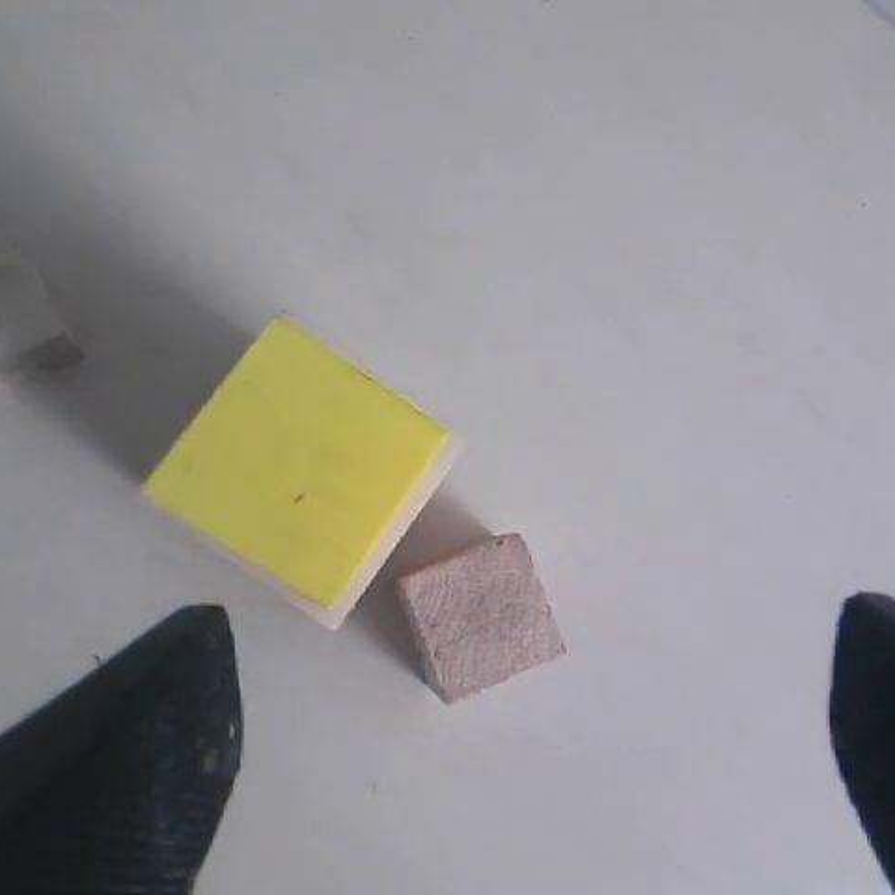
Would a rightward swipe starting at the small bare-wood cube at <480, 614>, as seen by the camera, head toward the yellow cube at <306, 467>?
No
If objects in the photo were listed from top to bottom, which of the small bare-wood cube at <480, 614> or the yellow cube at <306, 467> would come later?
The small bare-wood cube
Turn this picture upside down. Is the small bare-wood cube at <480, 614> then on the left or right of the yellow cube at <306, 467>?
Left
